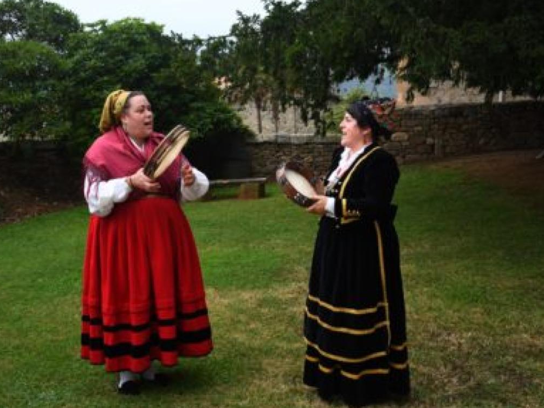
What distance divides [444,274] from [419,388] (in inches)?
111

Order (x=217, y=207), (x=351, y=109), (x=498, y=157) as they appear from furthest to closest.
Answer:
(x=498, y=157), (x=217, y=207), (x=351, y=109)

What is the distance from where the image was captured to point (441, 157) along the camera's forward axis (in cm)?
1580

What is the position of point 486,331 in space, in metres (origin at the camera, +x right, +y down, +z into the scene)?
(1.64, 0.97, 5.27)

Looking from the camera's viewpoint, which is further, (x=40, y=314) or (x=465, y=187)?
(x=465, y=187)

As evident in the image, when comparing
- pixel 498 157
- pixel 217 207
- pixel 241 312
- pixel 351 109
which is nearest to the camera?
pixel 351 109

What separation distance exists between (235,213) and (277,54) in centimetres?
299

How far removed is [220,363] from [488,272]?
11.1ft

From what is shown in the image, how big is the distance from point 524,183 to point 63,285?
8.27 m

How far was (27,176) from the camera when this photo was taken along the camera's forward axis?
13482mm

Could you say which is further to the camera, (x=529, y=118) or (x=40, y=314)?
(x=529, y=118)

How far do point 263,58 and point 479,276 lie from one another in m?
4.32

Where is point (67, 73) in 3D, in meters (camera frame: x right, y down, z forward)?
(-3.98, -2.54, 13.23)

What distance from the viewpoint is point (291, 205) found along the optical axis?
12.0m

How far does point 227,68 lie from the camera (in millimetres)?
9463

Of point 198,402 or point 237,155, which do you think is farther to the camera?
point 237,155

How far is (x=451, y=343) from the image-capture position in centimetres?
505

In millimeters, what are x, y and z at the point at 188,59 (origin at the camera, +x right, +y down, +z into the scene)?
(-1163, -2001, 9473)

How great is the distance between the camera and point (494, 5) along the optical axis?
6953 millimetres

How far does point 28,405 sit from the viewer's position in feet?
13.9

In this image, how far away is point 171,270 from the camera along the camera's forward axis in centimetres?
406

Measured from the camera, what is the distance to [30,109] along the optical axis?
12469 mm

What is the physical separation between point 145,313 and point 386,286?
141 centimetres
